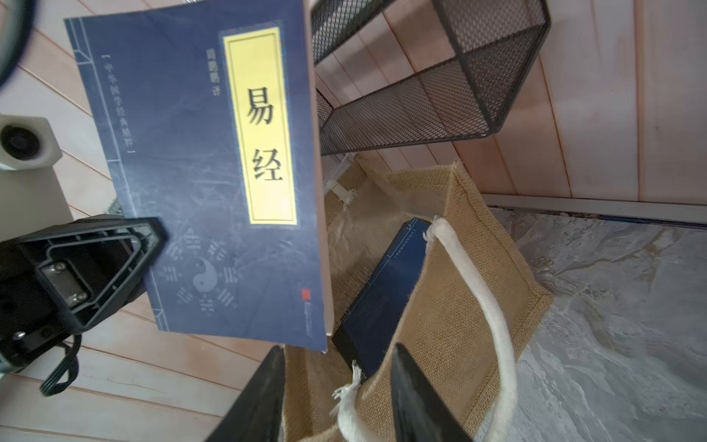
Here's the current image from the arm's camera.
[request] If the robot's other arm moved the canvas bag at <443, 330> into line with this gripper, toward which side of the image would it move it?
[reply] left
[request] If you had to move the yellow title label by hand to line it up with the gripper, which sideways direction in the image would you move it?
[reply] right
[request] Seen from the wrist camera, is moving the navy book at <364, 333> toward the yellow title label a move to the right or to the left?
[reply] left
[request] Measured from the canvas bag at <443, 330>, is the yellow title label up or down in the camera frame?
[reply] up
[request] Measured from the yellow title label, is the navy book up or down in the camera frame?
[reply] down
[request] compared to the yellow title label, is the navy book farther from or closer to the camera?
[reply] farther
